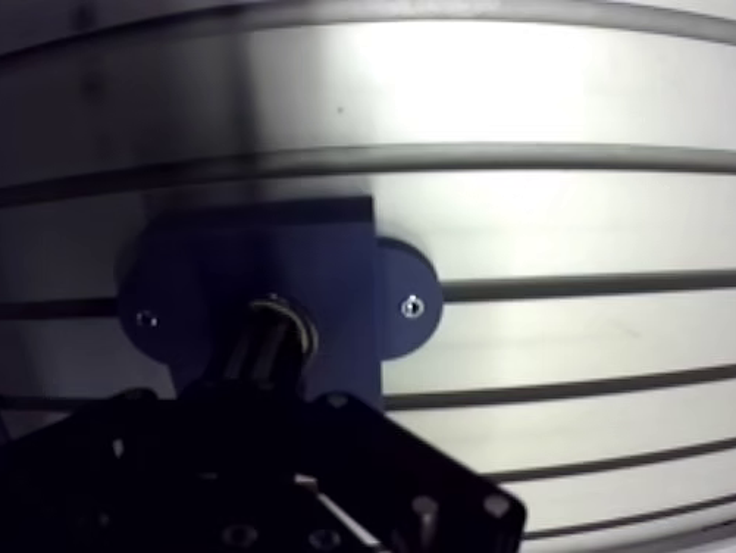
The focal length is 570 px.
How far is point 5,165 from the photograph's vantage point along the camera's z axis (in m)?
0.18

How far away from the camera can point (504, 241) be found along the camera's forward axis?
0.20 metres

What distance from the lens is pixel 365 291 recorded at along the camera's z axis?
0.579 feet

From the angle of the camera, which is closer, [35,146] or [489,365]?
[35,146]

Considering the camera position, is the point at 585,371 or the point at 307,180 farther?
the point at 585,371

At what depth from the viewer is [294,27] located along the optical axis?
0.533 feet

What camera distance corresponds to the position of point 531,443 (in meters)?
0.24

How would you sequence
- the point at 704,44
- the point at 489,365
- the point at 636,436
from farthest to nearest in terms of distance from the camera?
the point at 636,436, the point at 489,365, the point at 704,44

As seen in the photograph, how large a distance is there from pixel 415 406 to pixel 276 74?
5.56 inches

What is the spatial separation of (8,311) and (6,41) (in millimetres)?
115

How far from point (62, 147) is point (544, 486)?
0.839ft

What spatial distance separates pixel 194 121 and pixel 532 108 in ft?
0.36

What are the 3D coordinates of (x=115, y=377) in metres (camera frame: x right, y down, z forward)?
(-0.108, 0.042, 0.220)

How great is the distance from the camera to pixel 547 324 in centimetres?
21.1

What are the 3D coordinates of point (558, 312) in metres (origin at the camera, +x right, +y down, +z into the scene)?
(0.073, 0.014, 0.208)

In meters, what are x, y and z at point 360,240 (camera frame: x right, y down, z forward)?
(-0.002, -0.011, 0.169)

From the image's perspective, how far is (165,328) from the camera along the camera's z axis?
0.596ft

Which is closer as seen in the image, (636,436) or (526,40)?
(526,40)

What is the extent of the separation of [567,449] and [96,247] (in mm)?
219

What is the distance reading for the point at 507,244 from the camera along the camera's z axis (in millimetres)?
195

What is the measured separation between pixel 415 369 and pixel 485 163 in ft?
0.28

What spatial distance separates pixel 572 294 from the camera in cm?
20.6

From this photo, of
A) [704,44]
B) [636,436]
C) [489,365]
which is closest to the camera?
[704,44]
